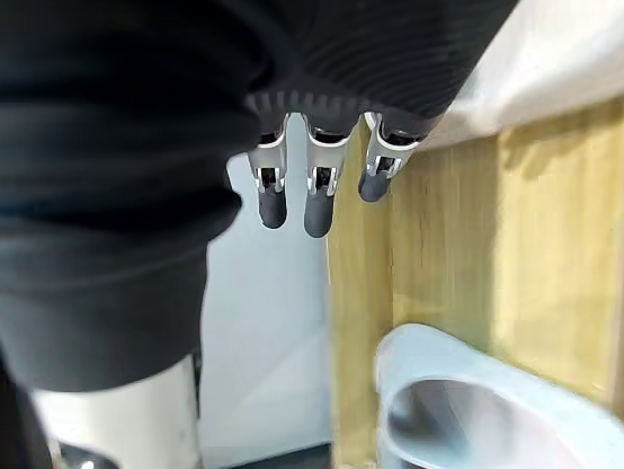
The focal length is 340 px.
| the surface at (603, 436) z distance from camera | 0.16 metres. |
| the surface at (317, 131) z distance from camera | 0.12 metres. |
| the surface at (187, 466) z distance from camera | 0.06 metres. |
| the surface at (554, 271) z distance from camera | 0.19 metres. |
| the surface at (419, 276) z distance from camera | 0.32 metres. |
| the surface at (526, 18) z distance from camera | 0.16 metres. |
